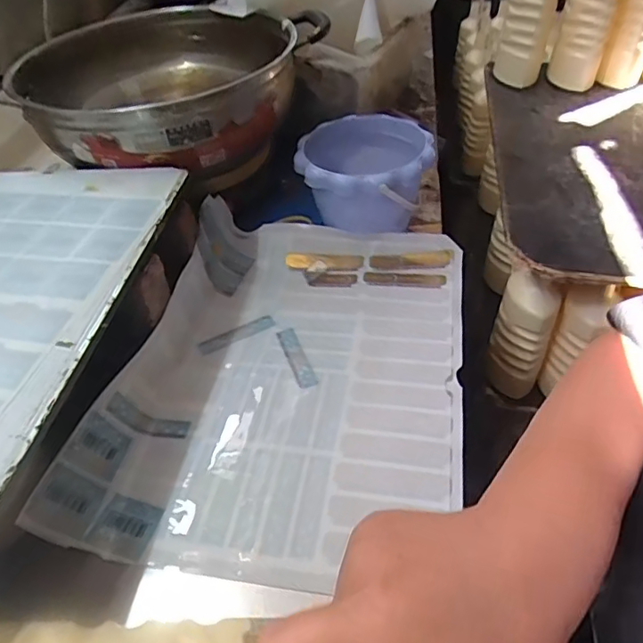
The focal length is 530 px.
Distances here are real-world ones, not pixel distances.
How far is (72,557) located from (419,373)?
1.081ft

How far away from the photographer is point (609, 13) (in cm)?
84.8

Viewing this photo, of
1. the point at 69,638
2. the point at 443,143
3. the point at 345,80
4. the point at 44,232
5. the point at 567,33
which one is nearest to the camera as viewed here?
the point at 69,638

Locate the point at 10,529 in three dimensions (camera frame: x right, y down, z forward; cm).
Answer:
(-22.5, 15.0, 38.5)

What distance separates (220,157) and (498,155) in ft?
1.287

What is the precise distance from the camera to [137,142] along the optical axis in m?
0.539

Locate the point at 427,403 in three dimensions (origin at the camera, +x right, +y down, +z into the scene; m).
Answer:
(0.098, 0.076, 0.480)

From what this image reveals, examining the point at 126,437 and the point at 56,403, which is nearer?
the point at 56,403

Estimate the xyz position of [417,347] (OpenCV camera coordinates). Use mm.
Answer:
(98, 27, 532)

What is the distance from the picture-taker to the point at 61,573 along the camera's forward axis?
15.64 inches

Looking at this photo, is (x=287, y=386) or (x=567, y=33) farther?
(x=567, y=33)

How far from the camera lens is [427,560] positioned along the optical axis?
204 millimetres

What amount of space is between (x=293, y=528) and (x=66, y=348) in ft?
0.722

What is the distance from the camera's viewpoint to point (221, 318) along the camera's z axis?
590 millimetres

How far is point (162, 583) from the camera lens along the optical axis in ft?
1.307

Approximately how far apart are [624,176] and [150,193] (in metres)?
0.608

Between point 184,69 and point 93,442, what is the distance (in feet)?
1.649

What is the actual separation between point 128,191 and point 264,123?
0.174 m

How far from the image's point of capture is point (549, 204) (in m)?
0.650

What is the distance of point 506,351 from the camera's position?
2.443ft

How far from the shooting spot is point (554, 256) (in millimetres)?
568

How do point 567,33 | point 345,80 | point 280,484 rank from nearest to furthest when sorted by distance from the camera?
point 280,484 → point 345,80 → point 567,33
